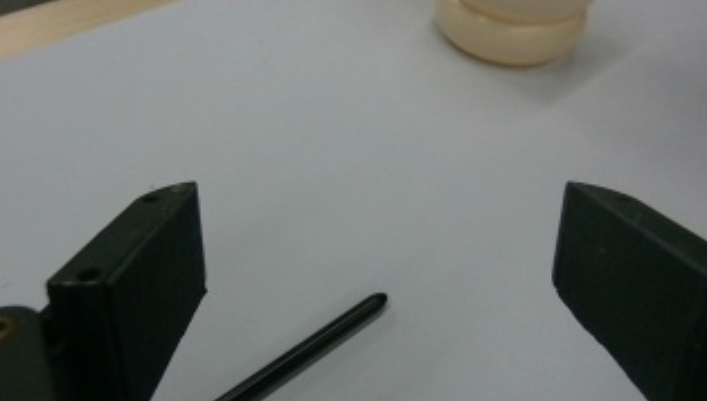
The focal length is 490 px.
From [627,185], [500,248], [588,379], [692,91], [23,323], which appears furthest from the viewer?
[692,91]

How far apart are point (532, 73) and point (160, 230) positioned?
0.301 meters

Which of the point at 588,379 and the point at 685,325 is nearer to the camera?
the point at 685,325

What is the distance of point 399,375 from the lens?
0.623 feet

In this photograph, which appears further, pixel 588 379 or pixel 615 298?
pixel 588 379

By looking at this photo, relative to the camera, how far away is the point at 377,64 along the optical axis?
0.320 m

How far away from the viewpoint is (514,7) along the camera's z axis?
0.946ft

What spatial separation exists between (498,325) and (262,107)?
0.573 ft

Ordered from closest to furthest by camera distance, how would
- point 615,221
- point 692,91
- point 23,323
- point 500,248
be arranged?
point 23,323 < point 615,221 < point 500,248 < point 692,91

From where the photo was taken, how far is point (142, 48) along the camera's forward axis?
31.4 centimetres

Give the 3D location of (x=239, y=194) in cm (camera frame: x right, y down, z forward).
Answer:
(-5.6, -0.3, 24.1)

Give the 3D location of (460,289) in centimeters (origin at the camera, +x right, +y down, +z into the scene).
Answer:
(4.6, 3.8, 21.6)

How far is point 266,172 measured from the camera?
0.252 metres

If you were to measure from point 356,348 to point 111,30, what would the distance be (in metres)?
0.275

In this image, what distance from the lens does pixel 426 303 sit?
211mm

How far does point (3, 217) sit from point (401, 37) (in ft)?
0.861

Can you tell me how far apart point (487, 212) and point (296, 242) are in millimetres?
95

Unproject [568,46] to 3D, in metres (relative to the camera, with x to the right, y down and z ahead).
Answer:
(0.141, -0.102, 0.318)

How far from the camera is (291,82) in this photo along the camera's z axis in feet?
0.989

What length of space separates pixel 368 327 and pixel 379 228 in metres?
0.051

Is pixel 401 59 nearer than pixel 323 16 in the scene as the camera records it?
Yes

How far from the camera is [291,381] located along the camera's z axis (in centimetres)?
18.5

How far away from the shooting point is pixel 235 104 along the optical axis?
0.284 m
